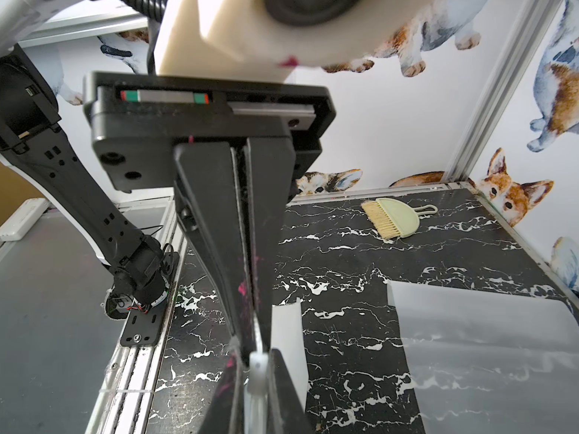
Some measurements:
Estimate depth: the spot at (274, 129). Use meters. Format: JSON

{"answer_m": 0.10}

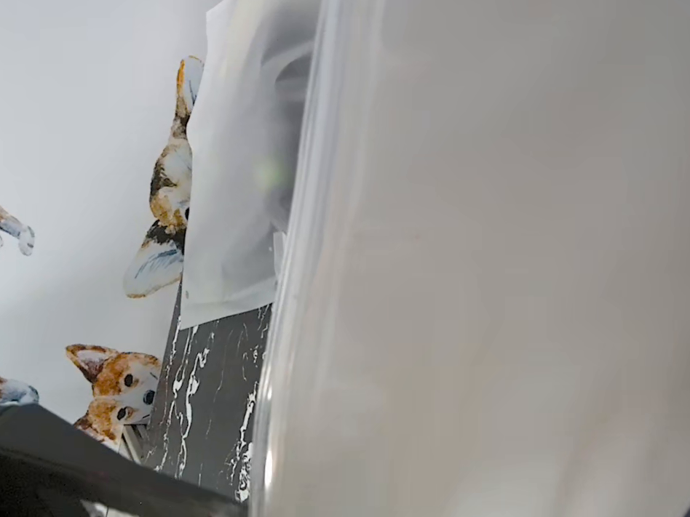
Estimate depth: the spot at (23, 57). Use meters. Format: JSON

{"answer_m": 0.49}

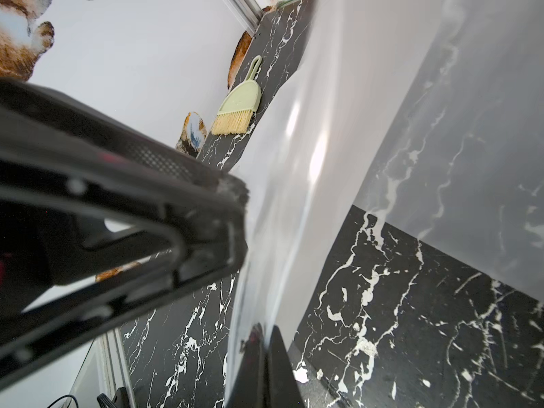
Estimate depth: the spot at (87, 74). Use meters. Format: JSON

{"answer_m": 0.40}

